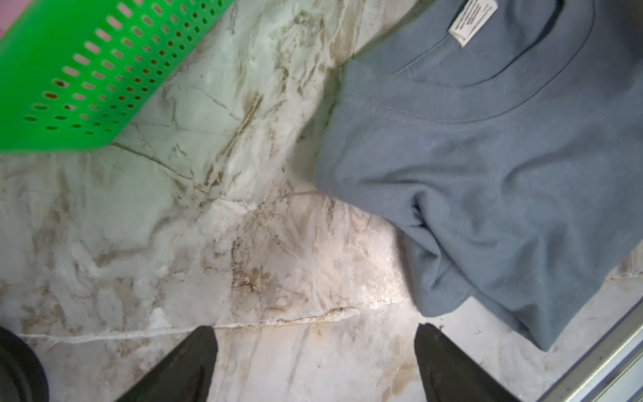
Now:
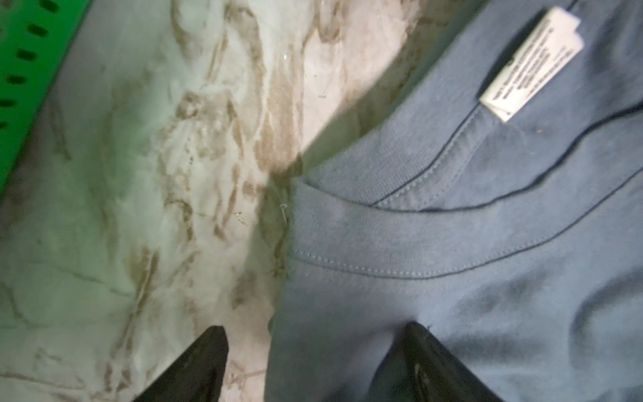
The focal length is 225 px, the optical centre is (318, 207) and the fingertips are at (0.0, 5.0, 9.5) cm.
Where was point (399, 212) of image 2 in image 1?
[401, 78]
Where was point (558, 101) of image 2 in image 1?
[492, 41]
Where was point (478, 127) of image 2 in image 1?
[447, 45]
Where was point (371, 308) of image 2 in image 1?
[382, 126]
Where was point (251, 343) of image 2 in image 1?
[302, 170]
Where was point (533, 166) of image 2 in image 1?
[478, 72]
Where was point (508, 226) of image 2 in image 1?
[464, 104]
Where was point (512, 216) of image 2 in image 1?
[466, 99]
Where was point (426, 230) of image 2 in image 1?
[415, 91]
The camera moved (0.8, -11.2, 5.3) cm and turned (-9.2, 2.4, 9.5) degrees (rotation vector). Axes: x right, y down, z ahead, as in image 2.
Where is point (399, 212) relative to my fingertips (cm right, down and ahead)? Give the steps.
Match in image 1: (401, 78)
Lens distortion: small, but non-square pixels can throw off triangulation
Depth: about 9.1 cm
Right of the camera = (x - centre x) * depth / focal length = (399 - 318) * 9.1 / 225 = 3.3 cm
Down from the camera = (y - centre y) * depth / focal length = (212 - 207) * 9.1 / 225 = 0.2 cm
From the fingertips = (right, down, depth) - fingertips = (3.3, 0.2, 9.1) - (0.0, 5.0, 9.5) = (3.3, -4.8, -0.4) cm
Would closing now pinch that exact spot? no
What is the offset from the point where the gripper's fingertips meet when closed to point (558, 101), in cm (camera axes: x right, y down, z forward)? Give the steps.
Match in image 1: (492, 41)
Lens distortion: small, but non-square pixels can throw off triangulation
Depth: about 7.8 cm
Right of the camera: about 8.4 cm
Down from the camera: about -3.5 cm
From the fingertips = (right, down, depth) - fingertips = (8.4, -3.5, 7.8) - (0.0, 5.0, 9.5) = (8.4, -8.5, -1.7) cm
Would closing now pinch that exact spot? no
